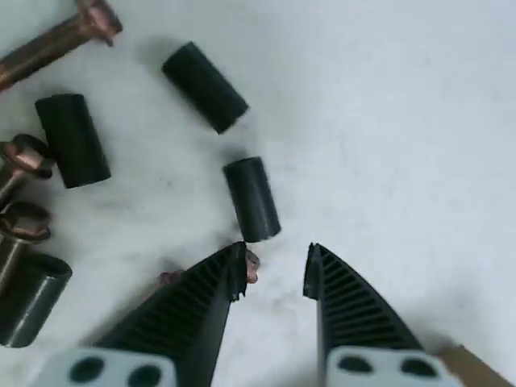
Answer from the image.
**Question:** How wide does the sleeve measure? (in centimeters)
**Answer:** ~1.7 centimetres

**Question:** Tell me the actual length of the sleeve. (in centimeters)
**Answer:** ~3.5 centimetres

**Question:** How far is the sleeve from where the picture was taken? (in centimeters)
**Answer:** ~15.2 centimetres

